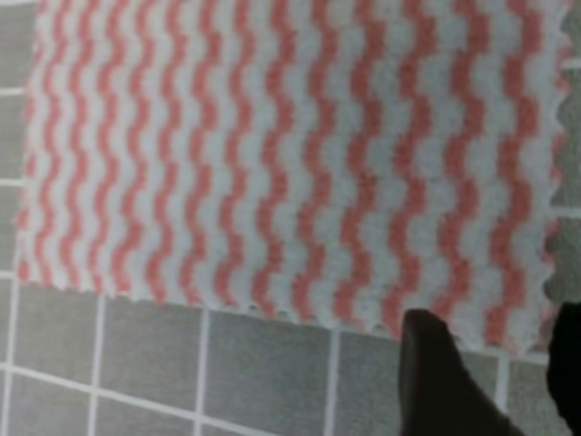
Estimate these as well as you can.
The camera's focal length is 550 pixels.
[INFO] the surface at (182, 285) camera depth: 0.196 m
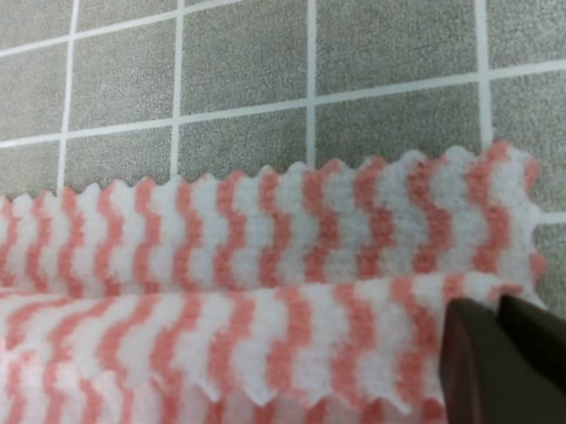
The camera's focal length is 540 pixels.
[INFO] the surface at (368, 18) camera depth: 0.159 m
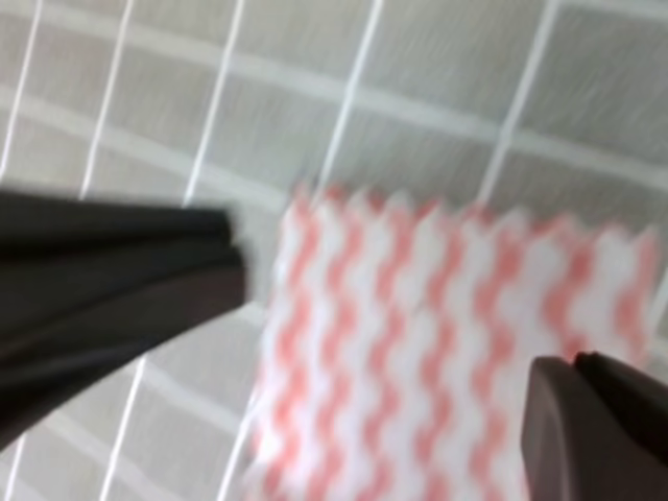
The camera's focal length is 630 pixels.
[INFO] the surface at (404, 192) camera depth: 0.179 m
